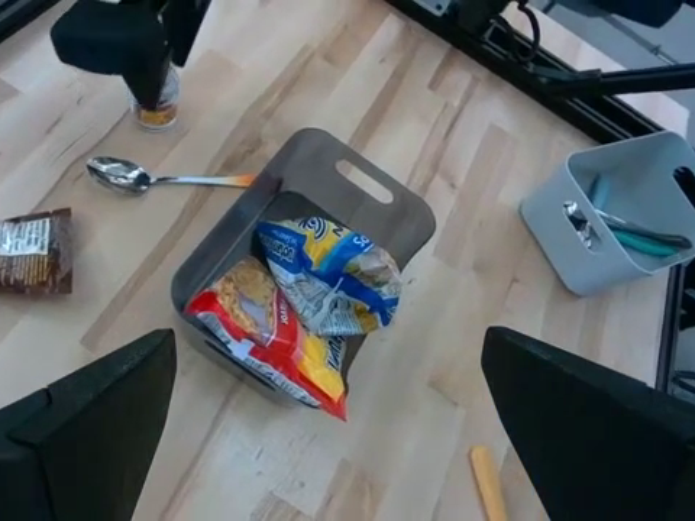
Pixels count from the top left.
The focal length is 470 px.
What's the forward offset of the yellow-and-blue snack bag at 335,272 from the fingertips along the tool axis (cm)? Leave out the unit.
20
What's the forward offset of the dark grey plastic bin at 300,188 from the fingertips along the tool axis (cm)? Leave out the unit.
34
What's the forward offset of the barcode label at 6,239 from the fingertips along the tool axis (cm)? Leave out the unit.
24
Should the TCP slide left or right to align with the barcode label at 6,239?
left
If I wanted my jaws lined up with the yellow-and-blue snack bag, how far would I slide sideways (cm)? Leave out the unit. Positive means left.
-2
